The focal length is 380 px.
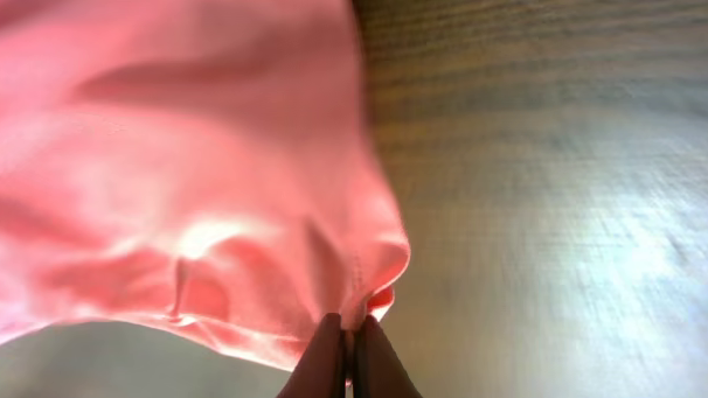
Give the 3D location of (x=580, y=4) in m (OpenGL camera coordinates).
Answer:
(0.050, 0.043, -0.084)

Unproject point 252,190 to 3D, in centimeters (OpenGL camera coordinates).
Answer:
(-3.6, 0.3, -13.6)

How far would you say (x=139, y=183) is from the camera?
0.142 m

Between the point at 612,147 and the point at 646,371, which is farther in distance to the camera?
the point at 646,371

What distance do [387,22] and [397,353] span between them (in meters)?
0.125

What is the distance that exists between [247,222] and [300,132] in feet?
0.143

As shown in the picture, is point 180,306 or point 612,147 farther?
point 180,306

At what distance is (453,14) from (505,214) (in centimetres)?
5.8

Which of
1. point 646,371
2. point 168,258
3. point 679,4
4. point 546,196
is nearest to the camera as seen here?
point 679,4

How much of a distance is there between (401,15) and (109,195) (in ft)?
0.423

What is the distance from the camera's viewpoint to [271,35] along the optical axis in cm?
10.7

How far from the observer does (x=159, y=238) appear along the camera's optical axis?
15.3 centimetres

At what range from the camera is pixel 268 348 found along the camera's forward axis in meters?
0.167

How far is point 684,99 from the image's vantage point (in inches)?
3.47

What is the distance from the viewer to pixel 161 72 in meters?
0.119

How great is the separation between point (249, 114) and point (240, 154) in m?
0.015

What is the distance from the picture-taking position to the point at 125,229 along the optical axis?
0.154m

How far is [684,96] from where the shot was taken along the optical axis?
88 millimetres

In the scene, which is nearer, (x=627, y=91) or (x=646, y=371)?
(x=627, y=91)

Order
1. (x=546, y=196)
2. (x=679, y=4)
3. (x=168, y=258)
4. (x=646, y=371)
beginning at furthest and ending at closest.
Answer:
1. (x=168, y=258)
2. (x=646, y=371)
3. (x=546, y=196)
4. (x=679, y=4)

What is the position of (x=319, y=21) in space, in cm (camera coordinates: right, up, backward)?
(-0.9, 4.8, -10.2)

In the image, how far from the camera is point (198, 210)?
0.470ft

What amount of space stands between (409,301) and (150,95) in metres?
0.115
